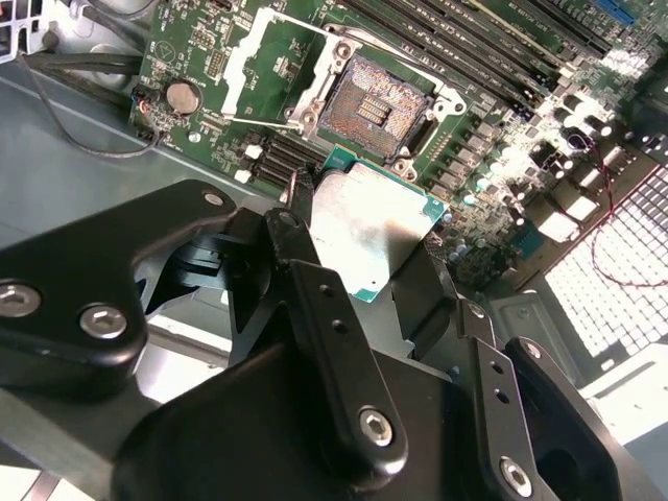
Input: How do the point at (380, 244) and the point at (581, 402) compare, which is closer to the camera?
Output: The point at (581, 402)
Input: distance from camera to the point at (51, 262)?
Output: 0.068 m
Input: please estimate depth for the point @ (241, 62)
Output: 0.253 m
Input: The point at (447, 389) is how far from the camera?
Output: 0.091 m
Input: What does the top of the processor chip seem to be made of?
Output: It seems to be made of smooth, silvery metal.
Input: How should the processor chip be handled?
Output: Hold it gently by its edges, avoid touching the contacts on its underside, and line it up before lowering it straight into the socket without force.
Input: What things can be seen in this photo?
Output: A black robotic gripper, a processor chip, a green motherboard with an open socket, memory slots, a coin-cell battery and some cables are in view.
